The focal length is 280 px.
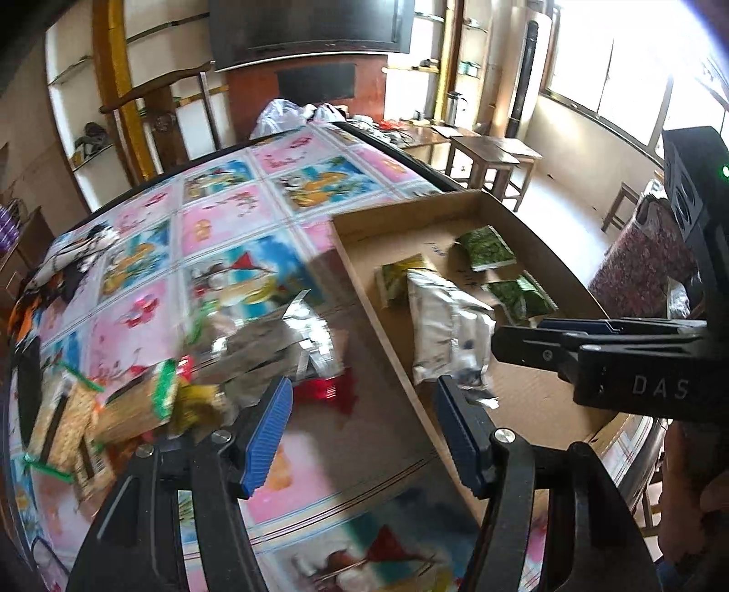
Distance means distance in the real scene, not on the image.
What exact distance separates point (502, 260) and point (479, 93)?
252.7cm

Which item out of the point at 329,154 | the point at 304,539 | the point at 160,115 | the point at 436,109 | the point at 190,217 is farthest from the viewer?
the point at 436,109

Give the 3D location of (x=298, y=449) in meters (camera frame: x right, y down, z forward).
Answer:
(-0.045, 0.100, 0.174)

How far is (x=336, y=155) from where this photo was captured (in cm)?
43.1

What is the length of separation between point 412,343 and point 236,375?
0.448ft

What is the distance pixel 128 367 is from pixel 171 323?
0.07 meters

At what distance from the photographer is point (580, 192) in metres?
2.02

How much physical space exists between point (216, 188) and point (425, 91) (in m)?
2.17

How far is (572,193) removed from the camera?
6.939 feet

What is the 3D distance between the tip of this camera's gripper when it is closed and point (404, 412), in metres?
0.08

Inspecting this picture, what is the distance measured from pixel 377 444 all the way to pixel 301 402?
0.06 meters

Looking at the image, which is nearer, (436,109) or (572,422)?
(572,422)

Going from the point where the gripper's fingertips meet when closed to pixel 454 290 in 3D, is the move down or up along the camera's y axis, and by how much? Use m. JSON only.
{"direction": "up", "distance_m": 0.047}

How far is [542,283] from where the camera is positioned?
10.37 inches

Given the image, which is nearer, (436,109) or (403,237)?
(403,237)

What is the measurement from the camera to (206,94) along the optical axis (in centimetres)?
69.2

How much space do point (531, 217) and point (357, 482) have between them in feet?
6.96

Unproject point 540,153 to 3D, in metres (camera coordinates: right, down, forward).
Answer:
(1.886, -1.627, 2.214)

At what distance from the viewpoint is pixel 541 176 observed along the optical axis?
2224 mm

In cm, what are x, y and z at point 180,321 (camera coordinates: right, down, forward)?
(-17.8, 1.5, 23.2)

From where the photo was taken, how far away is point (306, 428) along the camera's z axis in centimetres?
18.4

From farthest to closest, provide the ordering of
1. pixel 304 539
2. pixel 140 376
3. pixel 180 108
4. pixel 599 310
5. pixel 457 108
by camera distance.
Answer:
pixel 457 108
pixel 180 108
pixel 599 310
pixel 140 376
pixel 304 539

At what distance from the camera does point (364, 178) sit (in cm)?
38.6

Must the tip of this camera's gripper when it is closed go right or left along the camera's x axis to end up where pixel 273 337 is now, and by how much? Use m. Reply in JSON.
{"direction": "left", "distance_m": 0.059}

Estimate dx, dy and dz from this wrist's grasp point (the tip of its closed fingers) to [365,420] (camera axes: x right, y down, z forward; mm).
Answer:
(2, 47, 60)

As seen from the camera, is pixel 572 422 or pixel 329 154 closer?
pixel 572 422

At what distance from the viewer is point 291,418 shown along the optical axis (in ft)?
0.62
